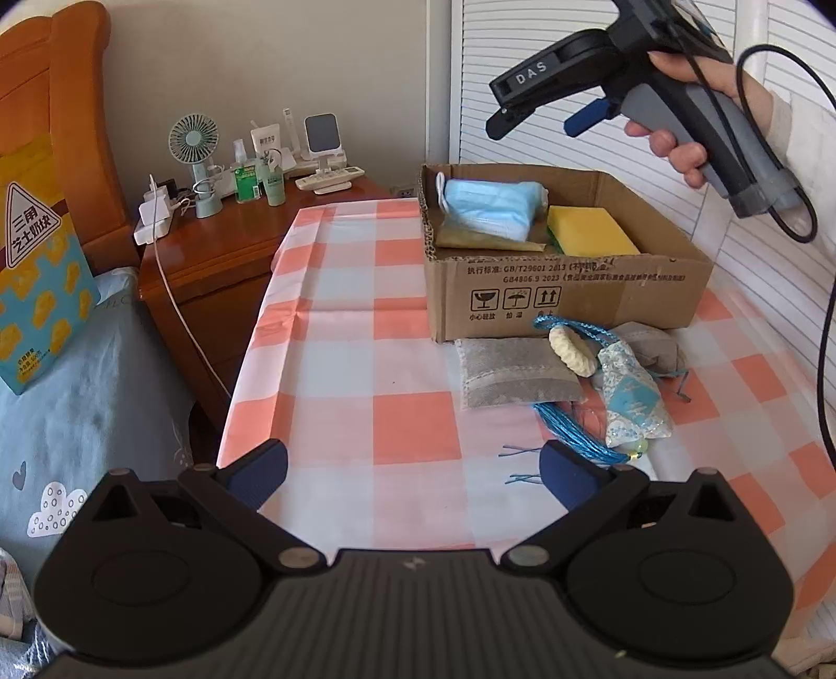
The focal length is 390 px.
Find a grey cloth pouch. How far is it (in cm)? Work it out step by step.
Position in the image: (515, 369)
Opposite edges: (462, 373), (566, 367)
Apparent size = sqrt((566 - 462)**2 + (373 - 367)**2) = 104 px
True size ~ 7.5 cm
Depth = focal length * true size / apparent size = 390 * 7.5 / 104 = 28.1 cm
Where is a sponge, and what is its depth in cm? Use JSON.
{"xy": [584, 232], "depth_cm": 33.8}
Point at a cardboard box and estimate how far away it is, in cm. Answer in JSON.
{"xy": [480, 293], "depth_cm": 26.6}
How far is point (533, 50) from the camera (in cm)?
59.9
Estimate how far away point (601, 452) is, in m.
0.22
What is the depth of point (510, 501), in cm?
20.7
